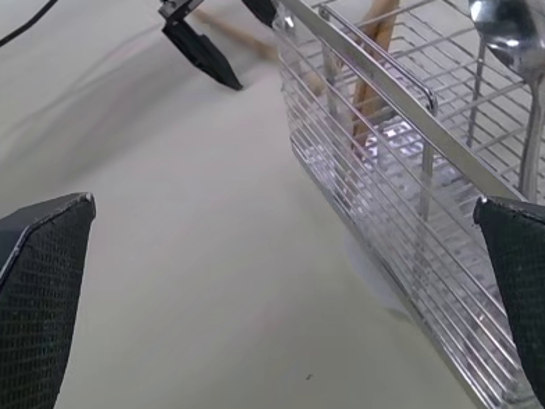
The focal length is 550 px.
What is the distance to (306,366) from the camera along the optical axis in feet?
0.899

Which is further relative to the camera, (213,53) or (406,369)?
(213,53)

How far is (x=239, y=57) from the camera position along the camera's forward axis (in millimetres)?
456

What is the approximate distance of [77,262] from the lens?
90 mm

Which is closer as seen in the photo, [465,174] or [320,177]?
[465,174]

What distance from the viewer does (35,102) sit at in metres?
0.455

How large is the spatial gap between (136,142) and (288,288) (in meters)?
0.174

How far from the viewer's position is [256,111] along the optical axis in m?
0.407

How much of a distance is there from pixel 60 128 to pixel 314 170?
0.711 ft

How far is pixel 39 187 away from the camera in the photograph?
0.385 meters

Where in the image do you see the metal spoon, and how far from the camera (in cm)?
(524, 20), 20.1 cm

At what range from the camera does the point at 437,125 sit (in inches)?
7.27

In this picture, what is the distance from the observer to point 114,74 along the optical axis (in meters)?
0.466

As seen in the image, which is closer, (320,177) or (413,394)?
(413,394)

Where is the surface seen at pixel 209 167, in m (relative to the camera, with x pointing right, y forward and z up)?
(-0.044, 0.375, 0.025)

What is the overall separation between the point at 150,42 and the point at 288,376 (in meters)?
0.342

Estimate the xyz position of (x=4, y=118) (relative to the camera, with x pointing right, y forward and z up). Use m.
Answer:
(-0.231, 0.445, 0.073)

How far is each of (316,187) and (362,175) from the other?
75 millimetres
